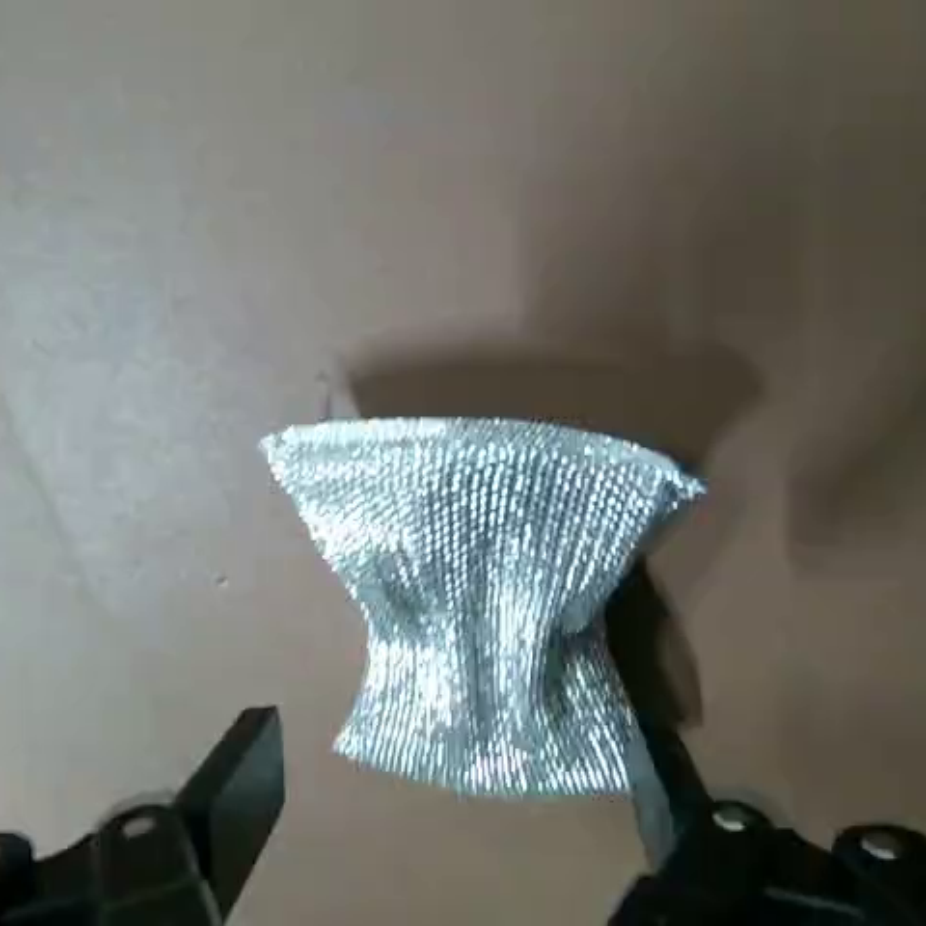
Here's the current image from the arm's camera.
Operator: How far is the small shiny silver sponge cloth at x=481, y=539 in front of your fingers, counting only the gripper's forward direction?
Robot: 0.006 m.
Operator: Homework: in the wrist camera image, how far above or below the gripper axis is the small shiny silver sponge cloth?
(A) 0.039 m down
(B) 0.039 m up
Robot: B
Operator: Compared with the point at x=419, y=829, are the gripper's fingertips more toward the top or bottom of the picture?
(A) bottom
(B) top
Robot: B
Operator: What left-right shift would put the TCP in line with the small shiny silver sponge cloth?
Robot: 0.004 m right.
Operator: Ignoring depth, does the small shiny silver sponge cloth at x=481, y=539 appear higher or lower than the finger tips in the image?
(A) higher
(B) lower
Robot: A
